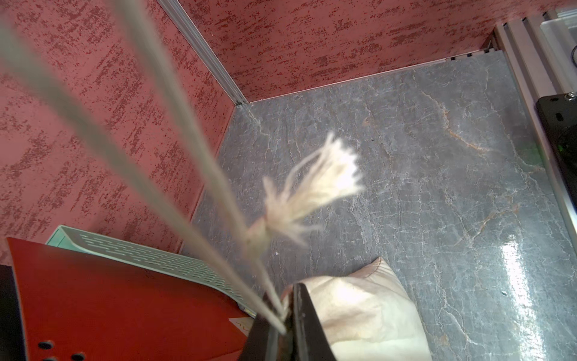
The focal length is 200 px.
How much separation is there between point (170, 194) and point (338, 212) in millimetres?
434

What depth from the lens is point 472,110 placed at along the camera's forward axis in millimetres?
393

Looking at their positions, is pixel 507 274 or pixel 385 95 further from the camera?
pixel 385 95

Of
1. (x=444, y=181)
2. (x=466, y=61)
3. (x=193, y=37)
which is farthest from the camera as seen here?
(x=193, y=37)

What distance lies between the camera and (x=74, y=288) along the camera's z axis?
0.197 m

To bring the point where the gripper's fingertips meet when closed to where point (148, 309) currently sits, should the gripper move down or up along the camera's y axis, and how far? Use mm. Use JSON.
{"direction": "down", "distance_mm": 84}

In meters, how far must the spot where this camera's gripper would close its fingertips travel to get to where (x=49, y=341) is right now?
0.175

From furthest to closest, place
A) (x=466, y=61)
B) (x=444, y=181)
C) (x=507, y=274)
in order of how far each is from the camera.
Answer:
(x=466, y=61) → (x=444, y=181) → (x=507, y=274)

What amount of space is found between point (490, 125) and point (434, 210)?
0.187 meters

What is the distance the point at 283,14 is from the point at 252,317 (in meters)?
0.639

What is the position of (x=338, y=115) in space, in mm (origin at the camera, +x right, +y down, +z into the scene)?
(135, -155, 524)

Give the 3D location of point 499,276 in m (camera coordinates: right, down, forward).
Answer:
(0.293, 0.125, 0.279)

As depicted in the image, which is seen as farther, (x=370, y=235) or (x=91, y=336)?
(x=370, y=235)

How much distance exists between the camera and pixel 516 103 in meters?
0.367

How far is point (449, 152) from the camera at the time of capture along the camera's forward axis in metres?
0.376

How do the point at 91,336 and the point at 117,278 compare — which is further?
the point at 117,278

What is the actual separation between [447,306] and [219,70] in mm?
789

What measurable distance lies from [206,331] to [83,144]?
0.397 meters

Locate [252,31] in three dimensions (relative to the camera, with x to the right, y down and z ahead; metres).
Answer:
(-0.095, -0.387, 0.569)

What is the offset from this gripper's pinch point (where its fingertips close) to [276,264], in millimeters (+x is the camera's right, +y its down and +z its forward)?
(-20, 112, 318)

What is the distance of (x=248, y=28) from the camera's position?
1.851 ft

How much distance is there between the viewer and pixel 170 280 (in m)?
0.316

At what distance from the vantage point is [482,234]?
1.004 feet

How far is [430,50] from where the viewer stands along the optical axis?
0.517 meters

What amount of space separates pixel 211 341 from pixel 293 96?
1.919 ft

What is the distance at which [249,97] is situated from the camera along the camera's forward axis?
78.0 centimetres

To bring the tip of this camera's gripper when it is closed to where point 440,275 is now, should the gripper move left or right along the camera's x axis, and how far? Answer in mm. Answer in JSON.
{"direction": "right", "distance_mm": 232}
